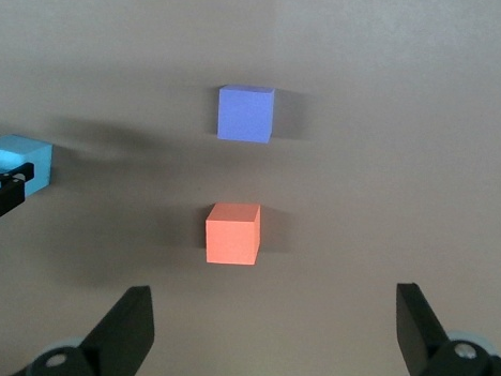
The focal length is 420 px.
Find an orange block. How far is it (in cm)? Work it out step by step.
Location: (233, 232)
Endpoints: (232, 204), (232, 264)
Span in pixels = 264 - 204 = 60 px
Physical span ≈ 7.8 cm
Depth = focal length · physical span / span in pixels = 420 · 7.8 / 60 = 54.6 cm
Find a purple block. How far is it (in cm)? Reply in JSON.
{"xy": [246, 114], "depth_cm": 48.6}
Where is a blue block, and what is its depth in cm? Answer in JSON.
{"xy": [15, 160], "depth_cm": 50.3}
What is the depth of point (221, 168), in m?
0.567
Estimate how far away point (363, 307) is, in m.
0.614
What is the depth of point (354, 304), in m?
0.613
